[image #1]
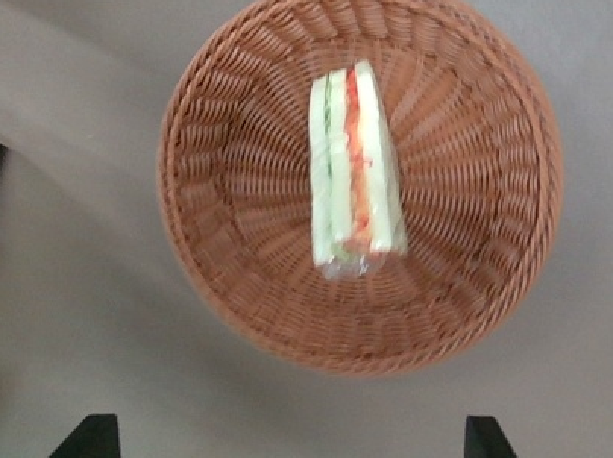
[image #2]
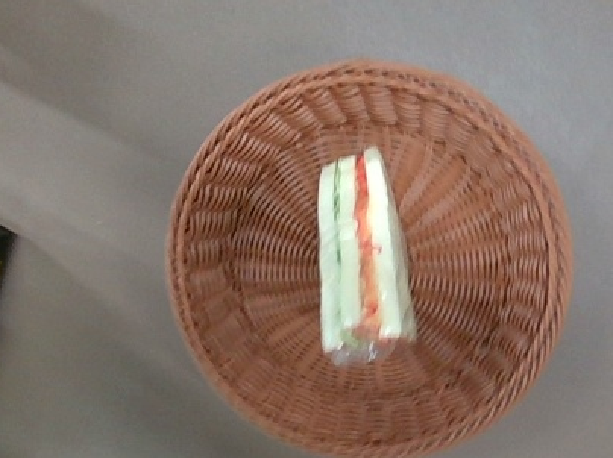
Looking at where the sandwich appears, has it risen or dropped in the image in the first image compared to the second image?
risen
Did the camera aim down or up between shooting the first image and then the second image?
up
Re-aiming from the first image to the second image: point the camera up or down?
up
